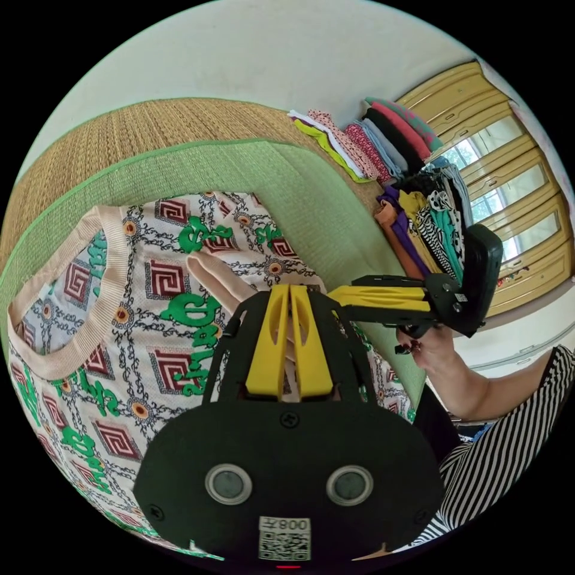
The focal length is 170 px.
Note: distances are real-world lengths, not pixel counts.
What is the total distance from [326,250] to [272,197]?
0.117 metres

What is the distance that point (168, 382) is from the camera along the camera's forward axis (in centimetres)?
10.9

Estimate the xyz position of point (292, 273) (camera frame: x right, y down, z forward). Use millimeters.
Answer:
(4, -22, 189)

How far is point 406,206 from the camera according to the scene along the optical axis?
441 mm

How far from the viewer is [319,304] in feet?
0.334

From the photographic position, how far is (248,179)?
0.217m

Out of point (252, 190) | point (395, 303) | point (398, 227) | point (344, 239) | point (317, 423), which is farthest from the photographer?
point (398, 227)

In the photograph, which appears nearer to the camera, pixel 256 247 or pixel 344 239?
pixel 256 247

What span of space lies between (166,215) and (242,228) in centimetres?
8.9

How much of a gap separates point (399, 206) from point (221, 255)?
0.525m

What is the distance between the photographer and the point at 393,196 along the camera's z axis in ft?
1.621

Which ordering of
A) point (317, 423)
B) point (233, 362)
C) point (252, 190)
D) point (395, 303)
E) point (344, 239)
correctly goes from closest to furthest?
1. point (317, 423)
2. point (233, 362)
3. point (395, 303)
4. point (252, 190)
5. point (344, 239)

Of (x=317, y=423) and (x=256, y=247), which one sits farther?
(x=256, y=247)

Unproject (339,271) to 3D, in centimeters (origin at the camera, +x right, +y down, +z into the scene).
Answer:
(7.9, -3.5, 25.8)

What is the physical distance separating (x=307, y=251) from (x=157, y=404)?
0.245m

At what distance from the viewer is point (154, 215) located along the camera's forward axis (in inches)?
5.10

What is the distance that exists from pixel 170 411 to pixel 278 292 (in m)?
0.138

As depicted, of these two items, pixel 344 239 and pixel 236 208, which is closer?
pixel 236 208

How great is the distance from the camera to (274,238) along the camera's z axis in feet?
0.683

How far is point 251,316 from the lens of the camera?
0.305ft

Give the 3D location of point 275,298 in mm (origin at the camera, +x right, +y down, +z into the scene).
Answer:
(-8, 3, 107)

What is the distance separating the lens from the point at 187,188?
0.164 metres

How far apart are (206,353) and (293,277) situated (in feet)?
0.388
